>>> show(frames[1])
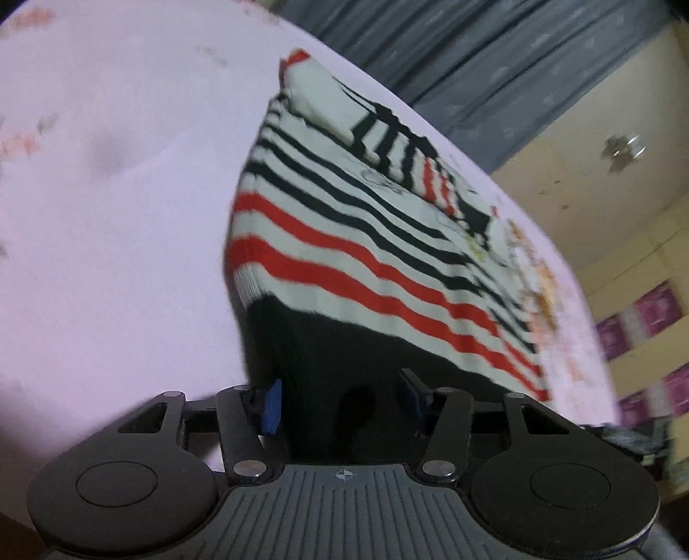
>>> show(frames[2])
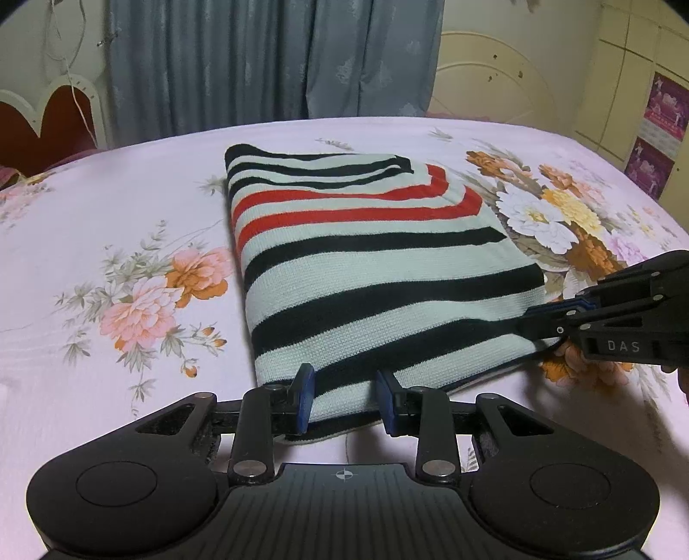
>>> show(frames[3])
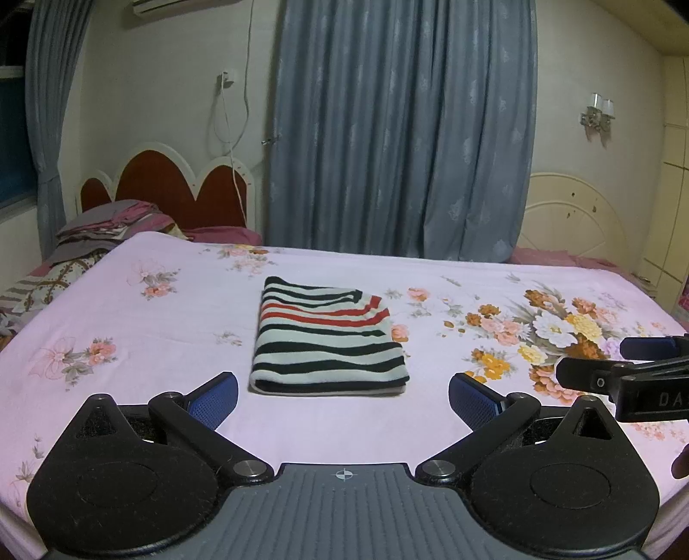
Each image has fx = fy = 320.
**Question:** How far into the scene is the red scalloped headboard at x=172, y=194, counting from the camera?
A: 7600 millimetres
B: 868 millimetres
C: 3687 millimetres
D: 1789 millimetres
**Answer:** D

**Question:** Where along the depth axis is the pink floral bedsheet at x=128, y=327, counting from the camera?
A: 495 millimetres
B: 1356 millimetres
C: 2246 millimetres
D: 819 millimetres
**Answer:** A

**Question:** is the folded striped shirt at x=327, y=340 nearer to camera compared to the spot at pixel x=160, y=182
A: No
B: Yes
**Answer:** B

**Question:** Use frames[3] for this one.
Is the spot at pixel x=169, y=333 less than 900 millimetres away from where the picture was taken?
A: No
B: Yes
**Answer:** B

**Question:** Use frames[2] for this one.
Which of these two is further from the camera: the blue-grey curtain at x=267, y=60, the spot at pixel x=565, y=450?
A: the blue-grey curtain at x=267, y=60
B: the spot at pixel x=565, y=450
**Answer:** A

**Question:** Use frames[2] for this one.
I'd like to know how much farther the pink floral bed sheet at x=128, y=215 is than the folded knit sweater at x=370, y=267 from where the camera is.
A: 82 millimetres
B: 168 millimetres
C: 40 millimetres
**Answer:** A

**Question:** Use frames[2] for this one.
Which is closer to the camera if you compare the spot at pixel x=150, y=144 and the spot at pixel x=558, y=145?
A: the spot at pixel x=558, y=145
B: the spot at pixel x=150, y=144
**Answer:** B

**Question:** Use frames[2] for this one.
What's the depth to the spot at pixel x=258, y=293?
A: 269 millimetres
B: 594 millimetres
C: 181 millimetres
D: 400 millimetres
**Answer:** C

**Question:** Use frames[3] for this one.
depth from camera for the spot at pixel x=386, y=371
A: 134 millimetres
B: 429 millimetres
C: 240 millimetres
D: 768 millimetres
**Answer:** B

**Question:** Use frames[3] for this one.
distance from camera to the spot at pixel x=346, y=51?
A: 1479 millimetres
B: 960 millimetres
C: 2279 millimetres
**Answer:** A

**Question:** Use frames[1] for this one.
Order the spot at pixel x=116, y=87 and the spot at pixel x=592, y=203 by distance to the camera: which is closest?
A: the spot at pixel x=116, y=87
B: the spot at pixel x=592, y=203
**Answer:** A

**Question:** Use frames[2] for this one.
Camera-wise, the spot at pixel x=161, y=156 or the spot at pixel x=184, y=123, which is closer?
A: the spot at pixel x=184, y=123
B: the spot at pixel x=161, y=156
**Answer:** B

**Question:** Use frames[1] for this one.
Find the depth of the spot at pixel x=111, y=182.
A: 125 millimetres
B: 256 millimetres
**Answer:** A

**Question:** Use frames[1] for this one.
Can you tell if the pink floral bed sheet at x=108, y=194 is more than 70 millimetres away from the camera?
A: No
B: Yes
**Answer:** B

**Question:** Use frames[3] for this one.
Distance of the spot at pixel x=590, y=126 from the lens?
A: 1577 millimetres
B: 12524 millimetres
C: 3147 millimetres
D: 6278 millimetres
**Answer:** A

